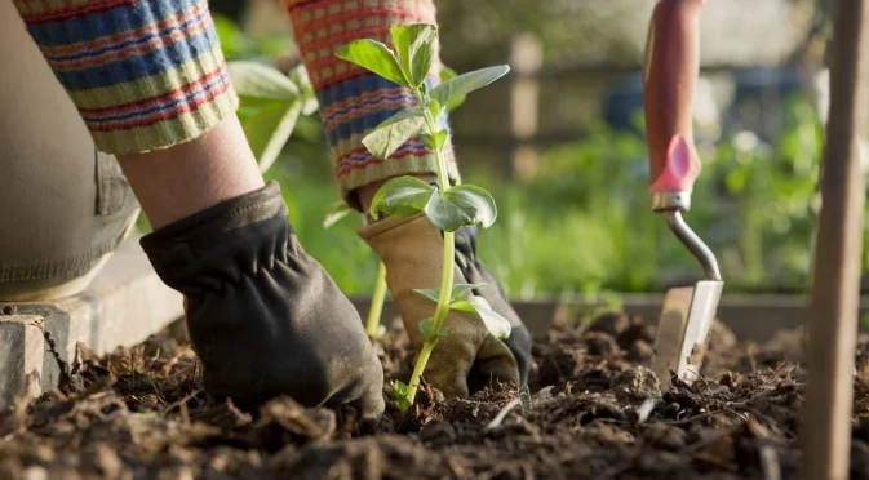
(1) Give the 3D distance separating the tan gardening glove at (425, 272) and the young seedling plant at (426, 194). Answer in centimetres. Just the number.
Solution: 16.0
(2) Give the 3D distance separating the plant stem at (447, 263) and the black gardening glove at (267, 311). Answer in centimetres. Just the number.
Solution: 14.3
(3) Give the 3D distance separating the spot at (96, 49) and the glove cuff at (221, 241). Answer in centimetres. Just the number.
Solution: 15.1
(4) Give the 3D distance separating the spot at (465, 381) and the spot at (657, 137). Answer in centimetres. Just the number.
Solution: 28.2
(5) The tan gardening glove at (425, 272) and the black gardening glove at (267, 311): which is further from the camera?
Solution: tan gardening glove
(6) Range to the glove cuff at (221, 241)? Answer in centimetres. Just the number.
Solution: 100.6
